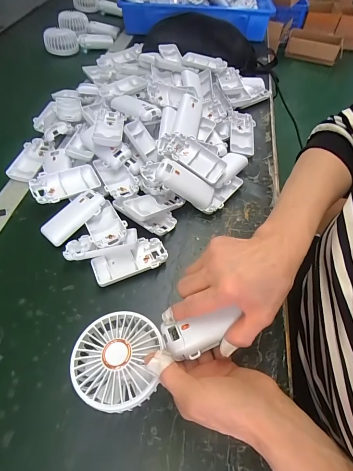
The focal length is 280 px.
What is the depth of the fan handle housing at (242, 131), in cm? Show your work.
Endpoints: (242, 113), (242, 154)
Real size ≈ 7.7 cm
Apparent size = 154 − 113 = 41 px
Distance from the camera = focal length × real size / apparent size = 280 × 7.7 / 41 = 52.6 cm
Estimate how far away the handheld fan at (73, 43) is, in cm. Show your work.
Endpoints: (43, 38), (113, 44)
Real size ≈ 19.7 cm
Apparent size = √((113 − 43)² + (44 − 38)²) = 70 px
Distance from the camera = focal length × real size / apparent size = 280 × 19.7 / 70 = 78.8 cm
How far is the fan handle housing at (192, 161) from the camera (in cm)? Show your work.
Endpoints: (162, 138), (223, 173)
Real size ≈ 10.9 cm
Apparent size = √((223 − 162)² + (173 − 138)²) = 70 px
Distance from the camera = focal length × real size / apparent size = 280 × 10.9 / 70 = 43.6 cm
